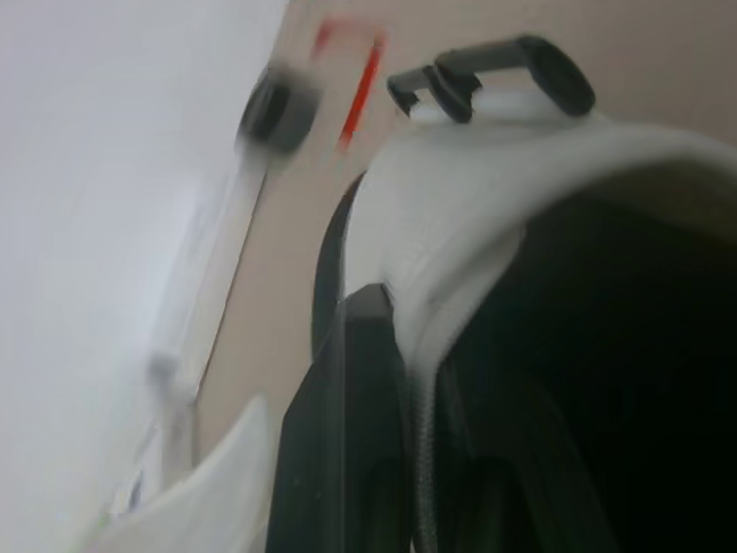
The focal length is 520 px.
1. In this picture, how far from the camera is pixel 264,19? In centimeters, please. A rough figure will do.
~54 cm
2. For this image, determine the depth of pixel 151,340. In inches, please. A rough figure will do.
~17 in
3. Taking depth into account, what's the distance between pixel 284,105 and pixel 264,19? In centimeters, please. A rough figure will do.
~22 cm
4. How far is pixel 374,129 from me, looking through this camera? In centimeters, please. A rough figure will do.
~30 cm
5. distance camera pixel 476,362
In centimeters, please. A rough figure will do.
~6 cm
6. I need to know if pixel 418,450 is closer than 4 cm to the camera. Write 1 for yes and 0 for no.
0
